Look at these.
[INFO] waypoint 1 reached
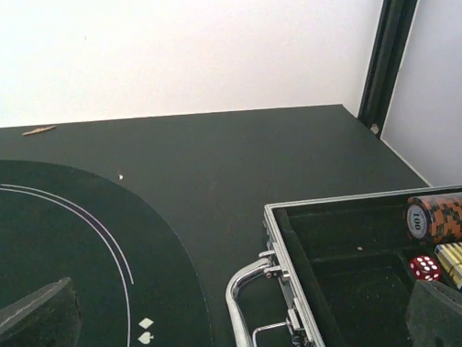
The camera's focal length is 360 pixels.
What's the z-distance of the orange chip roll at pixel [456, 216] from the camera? 28 centimetres.
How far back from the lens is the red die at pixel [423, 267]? 26 centimetres.
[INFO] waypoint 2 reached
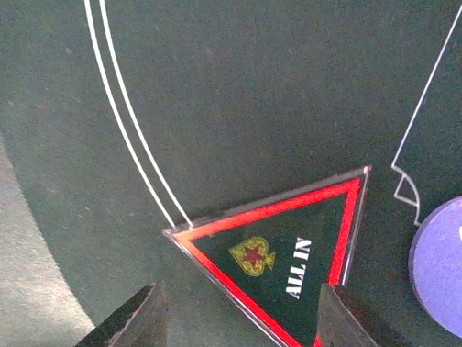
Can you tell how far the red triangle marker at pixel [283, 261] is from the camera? 12 centimetres.
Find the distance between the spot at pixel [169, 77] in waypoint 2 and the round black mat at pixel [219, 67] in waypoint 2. 2 centimetres.
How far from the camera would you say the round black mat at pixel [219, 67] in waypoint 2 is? 12 centimetres.
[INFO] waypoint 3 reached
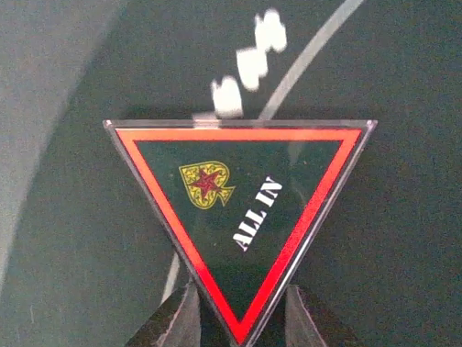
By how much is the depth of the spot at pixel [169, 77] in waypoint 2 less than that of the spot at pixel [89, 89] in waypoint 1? 35 centimetres.
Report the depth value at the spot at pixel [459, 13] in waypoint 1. 38 centimetres.
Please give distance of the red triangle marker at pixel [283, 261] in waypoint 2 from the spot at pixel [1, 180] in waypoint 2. 11 centimetres.
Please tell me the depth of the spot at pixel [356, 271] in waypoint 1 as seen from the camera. 27 centimetres.
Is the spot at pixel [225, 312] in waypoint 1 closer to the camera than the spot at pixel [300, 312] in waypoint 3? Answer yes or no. No.
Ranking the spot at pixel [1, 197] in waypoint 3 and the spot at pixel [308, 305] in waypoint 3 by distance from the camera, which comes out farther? The spot at pixel [1, 197] in waypoint 3.
